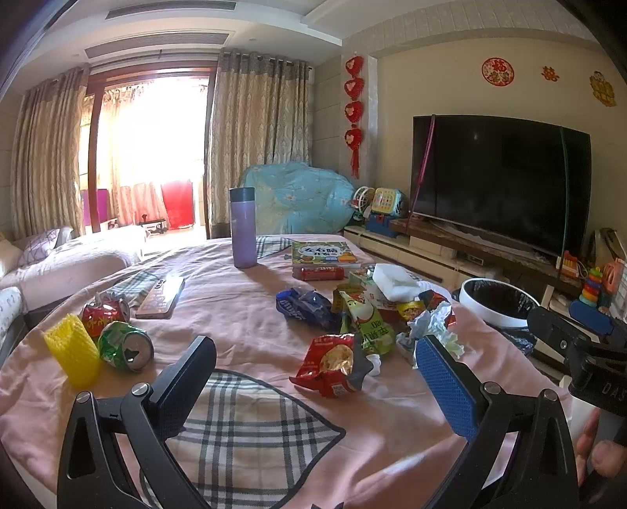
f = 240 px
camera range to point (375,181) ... 1.86 metres.
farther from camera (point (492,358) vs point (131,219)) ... Point (131,219).
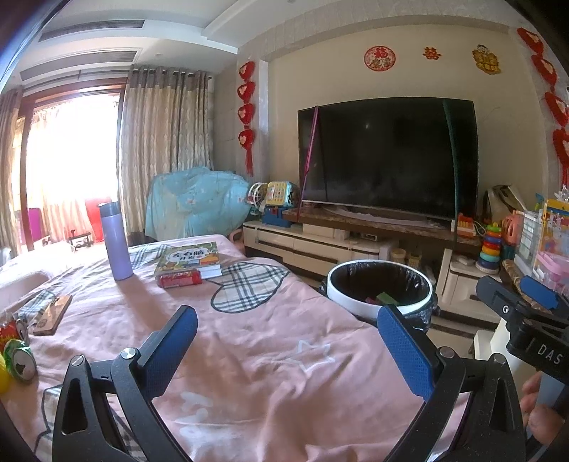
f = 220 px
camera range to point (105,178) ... 2.13 metres.
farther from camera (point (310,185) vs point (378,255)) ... Point (310,185).
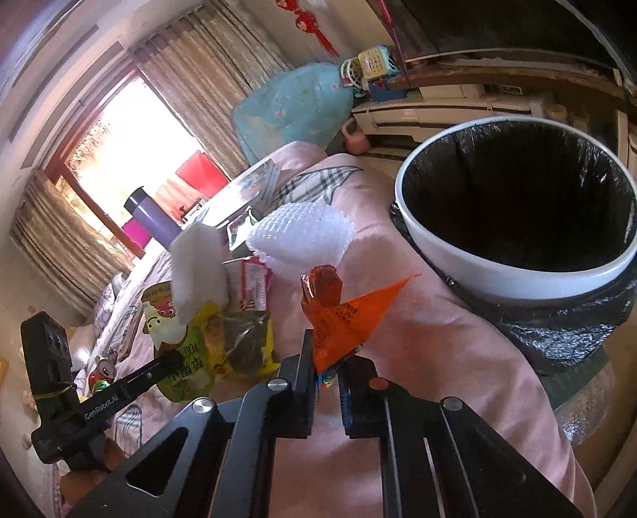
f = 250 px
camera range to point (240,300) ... 0.18 metres.
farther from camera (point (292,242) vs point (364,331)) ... Point (292,242).
